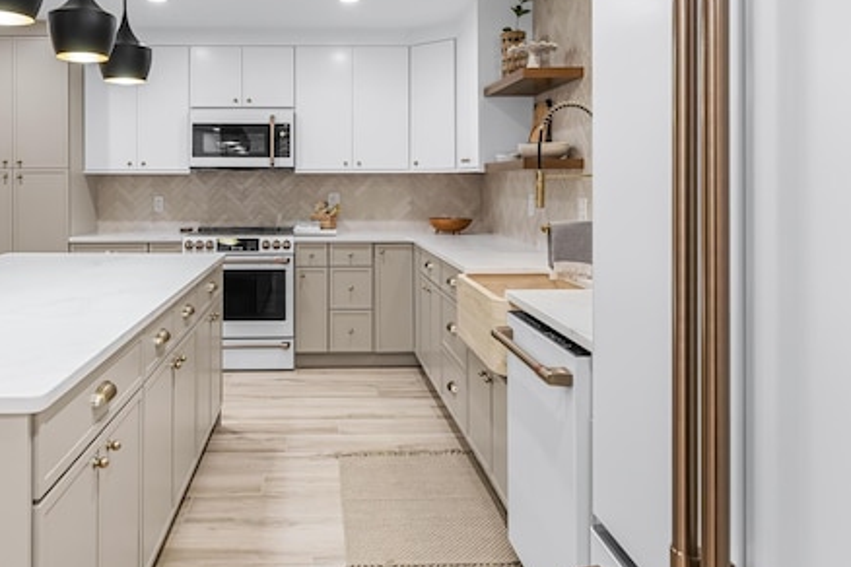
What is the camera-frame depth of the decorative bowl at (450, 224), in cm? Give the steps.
Edges: (429, 223), (472, 223)
Physical size parallel to the image plane ≈ 31.2 cm
Apparent size = 472 - 429 = 43 px
Focal length ≈ 690 px
Depth = focal length × physical size / apparent size = 690 × 31.2 / 43 = 500.7 cm
